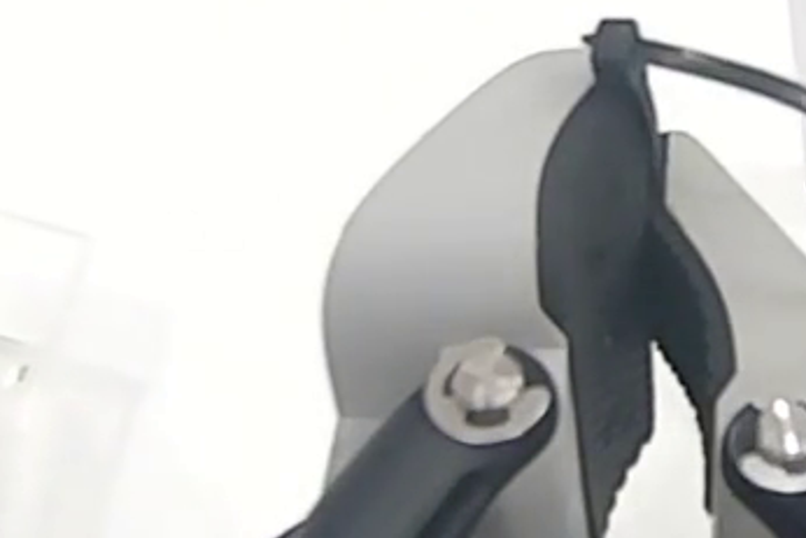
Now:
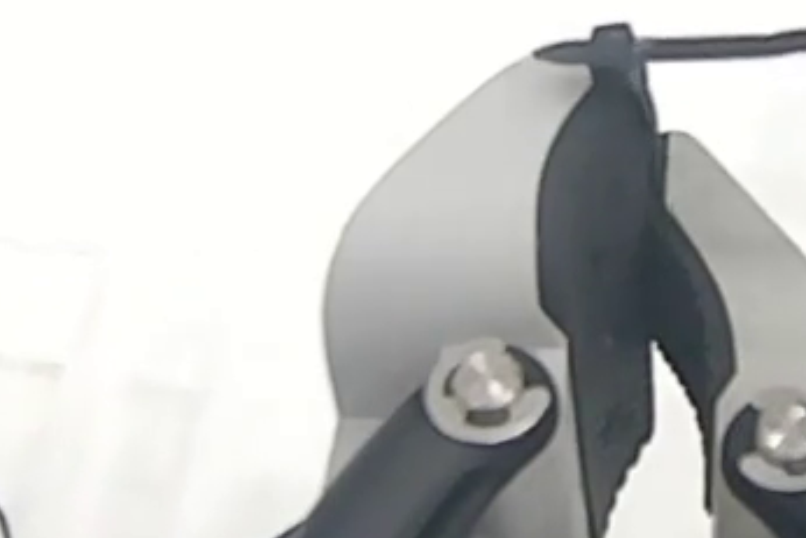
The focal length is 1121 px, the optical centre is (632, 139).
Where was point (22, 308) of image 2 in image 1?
out of view
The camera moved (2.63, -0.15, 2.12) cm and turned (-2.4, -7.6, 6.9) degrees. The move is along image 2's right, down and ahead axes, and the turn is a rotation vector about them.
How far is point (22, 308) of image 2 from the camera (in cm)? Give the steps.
In image 1: out of view, so can't triangulate
Depth ~ 24.8 cm
